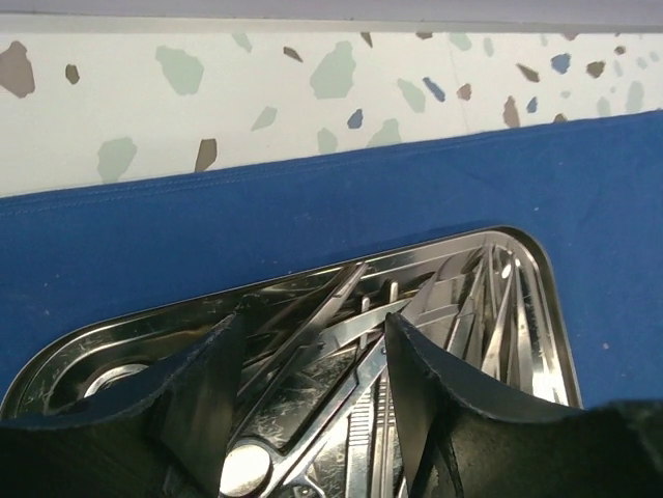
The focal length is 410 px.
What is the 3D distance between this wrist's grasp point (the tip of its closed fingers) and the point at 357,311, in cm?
4.0

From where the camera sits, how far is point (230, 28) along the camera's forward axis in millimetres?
178

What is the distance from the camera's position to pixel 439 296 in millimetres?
199

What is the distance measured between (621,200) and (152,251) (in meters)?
0.27

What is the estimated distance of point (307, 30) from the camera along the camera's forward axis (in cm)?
19.0

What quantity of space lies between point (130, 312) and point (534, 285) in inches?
7.65

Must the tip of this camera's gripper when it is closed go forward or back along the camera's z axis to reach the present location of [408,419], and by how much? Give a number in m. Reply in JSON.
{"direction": "back", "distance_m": 0.041}

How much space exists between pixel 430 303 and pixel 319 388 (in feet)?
0.22

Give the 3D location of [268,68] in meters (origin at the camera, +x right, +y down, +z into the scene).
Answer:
(-0.032, -0.084, 0.184)

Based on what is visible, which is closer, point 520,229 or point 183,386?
point 183,386

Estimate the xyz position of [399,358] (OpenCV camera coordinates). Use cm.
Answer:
(1.8, 3.1, 11.8)

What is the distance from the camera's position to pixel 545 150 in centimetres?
23.2

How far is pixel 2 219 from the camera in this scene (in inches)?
5.49

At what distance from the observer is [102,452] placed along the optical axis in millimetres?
55

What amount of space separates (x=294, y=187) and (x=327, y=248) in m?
0.03

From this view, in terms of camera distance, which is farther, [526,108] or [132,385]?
[526,108]

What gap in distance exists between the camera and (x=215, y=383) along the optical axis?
0.353ft

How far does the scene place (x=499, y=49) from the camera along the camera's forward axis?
0.756ft

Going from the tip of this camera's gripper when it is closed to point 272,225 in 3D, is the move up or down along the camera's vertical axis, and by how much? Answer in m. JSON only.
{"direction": "up", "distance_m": 0.036}

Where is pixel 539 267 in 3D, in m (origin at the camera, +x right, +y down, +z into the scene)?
(0.109, 0.008, 0.217)

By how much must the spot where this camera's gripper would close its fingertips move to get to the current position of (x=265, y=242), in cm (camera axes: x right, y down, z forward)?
(-2.3, -2.9, 2.4)

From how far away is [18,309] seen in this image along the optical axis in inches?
5.46

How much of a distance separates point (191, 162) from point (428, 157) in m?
0.11

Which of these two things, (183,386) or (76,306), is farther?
(76,306)

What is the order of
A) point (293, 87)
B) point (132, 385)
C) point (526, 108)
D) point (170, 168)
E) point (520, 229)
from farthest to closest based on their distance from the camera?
1. point (526, 108)
2. point (520, 229)
3. point (293, 87)
4. point (170, 168)
5. point (132, 385)

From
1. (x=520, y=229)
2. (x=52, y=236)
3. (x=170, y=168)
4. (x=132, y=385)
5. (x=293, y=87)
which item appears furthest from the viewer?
(x=520, y=229)

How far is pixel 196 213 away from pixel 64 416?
4.25 inches
